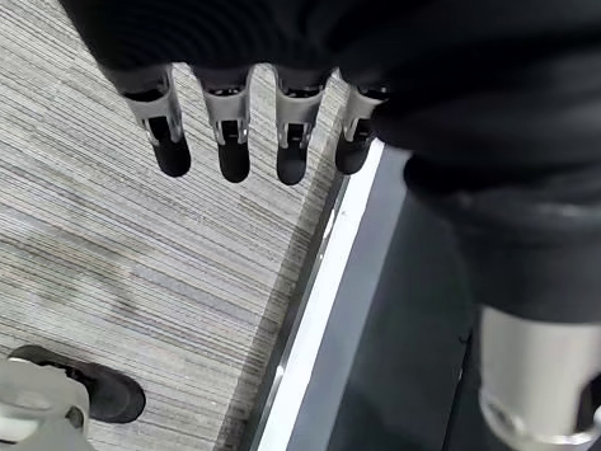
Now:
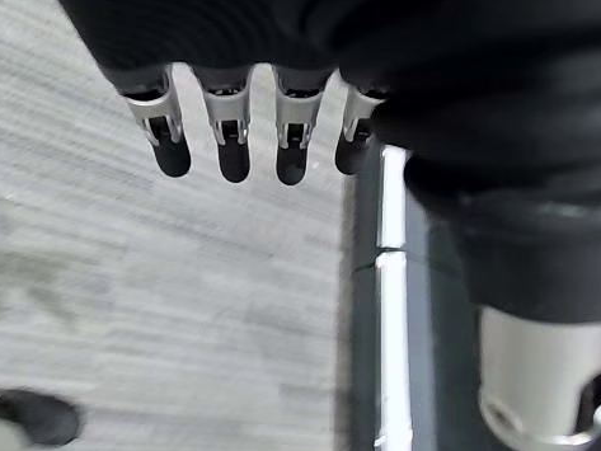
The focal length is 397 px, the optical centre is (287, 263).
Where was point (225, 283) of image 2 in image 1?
hidden
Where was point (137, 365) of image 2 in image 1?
[112, 118]
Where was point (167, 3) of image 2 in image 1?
on the gripper
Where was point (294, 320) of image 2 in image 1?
hidden
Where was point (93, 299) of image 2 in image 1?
hidden
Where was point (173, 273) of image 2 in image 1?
hidden
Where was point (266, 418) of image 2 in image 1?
[232, 227]
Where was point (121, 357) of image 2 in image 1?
[97, 104]
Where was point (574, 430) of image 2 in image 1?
on the gripper
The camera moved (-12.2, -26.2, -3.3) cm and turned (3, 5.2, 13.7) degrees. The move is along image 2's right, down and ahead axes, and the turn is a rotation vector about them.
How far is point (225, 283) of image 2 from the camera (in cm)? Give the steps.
Same point in image 1: hidden, so can't triangulate
Depth ≈ 69.6 cm
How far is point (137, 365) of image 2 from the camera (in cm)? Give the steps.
Same point in image 1: (112, 118)
Lens distortion: small
Without the rotation = (112, 118) rotated by (-3, -5.2, -13.7) degrees = (42, 186)
Shift in y = 186 - 365 = -179 px
Pixels from centre = 186 - 263 = -77 px
Depth = (focal length * move down - pixels from centre * move ahead) / shift = (397 * (-26.2) - (-77) * (-3.3)) / (-179) = (-10401.4 - 254.1) / (-179) = -10655.5 / (-179) = 59.5 cm
